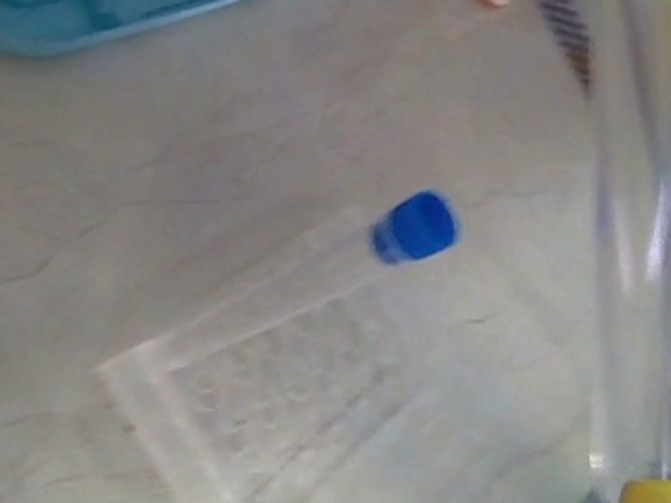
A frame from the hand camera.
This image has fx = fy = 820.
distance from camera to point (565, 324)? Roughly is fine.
The depth is 51cm.

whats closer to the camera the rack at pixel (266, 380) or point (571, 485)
The closer one is the rack at pixel (266, 380).

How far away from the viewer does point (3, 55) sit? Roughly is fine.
I'd say 32cm.

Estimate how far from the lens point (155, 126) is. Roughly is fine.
Close to 36cm.

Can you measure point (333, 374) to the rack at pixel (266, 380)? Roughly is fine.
Somewhere around 4cm.

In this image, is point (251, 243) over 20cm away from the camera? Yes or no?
yes

